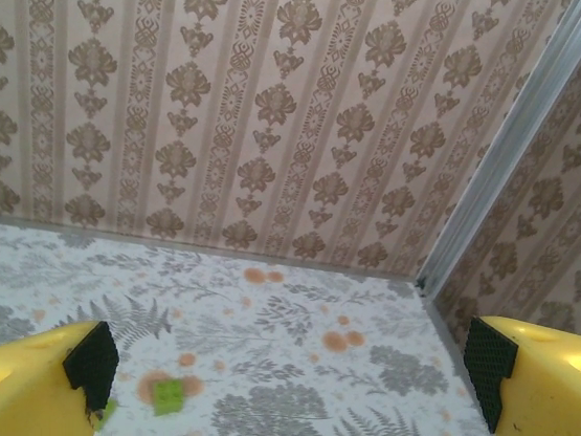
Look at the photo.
The green block near 169,391 has a depth from the camera of 0.50 m.
A grasp on the green block near 169,391 requires a jaw opening of about 0.04 m.
